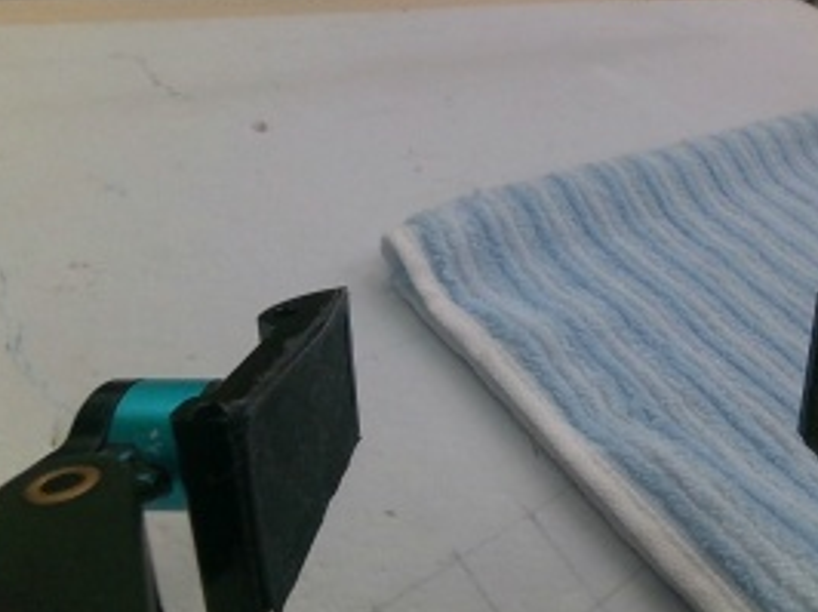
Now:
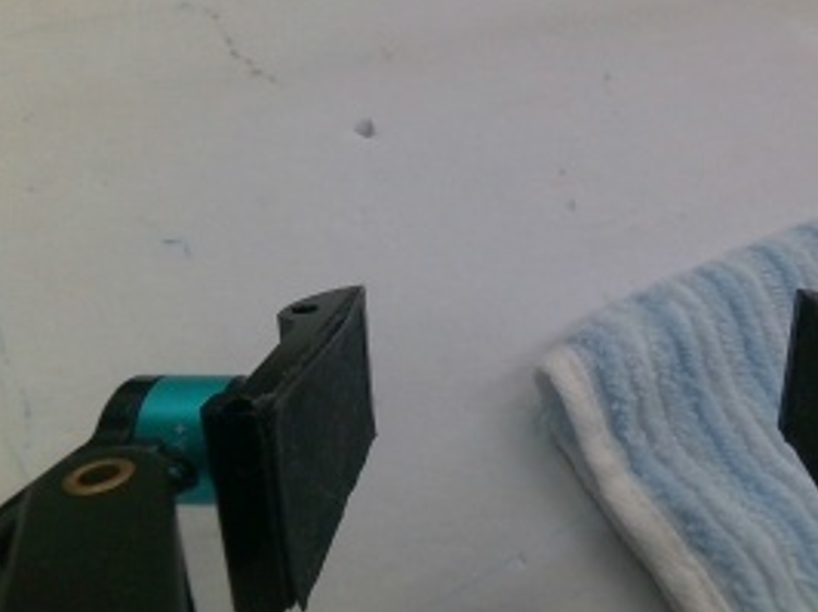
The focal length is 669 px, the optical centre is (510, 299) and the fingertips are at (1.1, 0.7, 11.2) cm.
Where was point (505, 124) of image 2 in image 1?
[368, 123]
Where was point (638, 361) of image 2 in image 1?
[452, 230]
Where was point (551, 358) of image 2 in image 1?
[392, 231]
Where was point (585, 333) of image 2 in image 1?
[417, 216]
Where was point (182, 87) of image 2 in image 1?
[117, 102]
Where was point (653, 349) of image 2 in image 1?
[464, 224]
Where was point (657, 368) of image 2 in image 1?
[467, 235]
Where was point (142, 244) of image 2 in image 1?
[89, 189]
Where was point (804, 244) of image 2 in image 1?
[583, 173]
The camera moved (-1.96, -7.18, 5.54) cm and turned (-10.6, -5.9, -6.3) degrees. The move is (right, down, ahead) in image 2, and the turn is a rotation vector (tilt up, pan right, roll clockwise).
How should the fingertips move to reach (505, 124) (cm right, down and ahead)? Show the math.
In image 1: (368, 123)
Lens distortion: small
Without the rotation = (368, 123) rotated by (10.6, 5.9, 6.3) degrees = (459, -26)
Shift in y = -26 − 124 = -150 px
Pixels from centre = -26 − 299 = -325 px
Depth = (focal length × move down − pixels from centre × move ahead) ÷ shift = (669 × (-7.18) − (-325) × 5.54) ÷ (-150) = (-4803.42 − (-1800.5)) ÷ (-150) = -3002.92 ÷ (-150) = 20.0 cm
Right of the camera = (x − centre x) × depth ÷ focal length = (505 − 510) × 20.0 ÷ 669 = -0.1 cm
Down from the camera = (y − centre y) × depth ÷ focal length = (124 − 299) × 20.0 ÷ 669 = -5.2 cm
From the fingertips = (right, down, depth) − fingertips = (-0.1, -5.2, 20.0) − (1.1, 0.7, 11.2) = (-1.2, -5.9, 8.8) cm
Would closing now pinch that exact spot? no
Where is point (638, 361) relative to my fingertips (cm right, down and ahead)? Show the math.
In image 1: (452, 230)
Lens distortion: small
Without the rotation = (452, 230) rotated by (10.6, 5.9, 6.3) degrees = (535, 99)
Shift in y = 99 − 361 = -262 px
Pixels from centre = 99 − 299 = -200 px
Depth = (focal length × move down − pixels from centre × move ahead) ÷ shift = (669 × (-7.18) − (-200) × 5.54) ÷ (-262) = (-4803.42 − (-1108)) ÷ (-262) = -3695.42 ÷ (-262) = 14.1 cm
Right of the camera = (x − centre x) × depth ÷ focal length = (638 − 510) × 14.1 ÷ 669 = 2.7 cm
Down from the camera = (y − centre y) × depth ÷ focal length = (361 − 299) × 14.1 ÷ 669 = 1.3 cm
From the fingertips = (right, down, depth) − fingertips = (2.7, 1.3, 14.1) − (1.1, 0.7, 11.2) = (1.6, 0.6, 2.9) cm
Would closing now pinch that exact spot? no
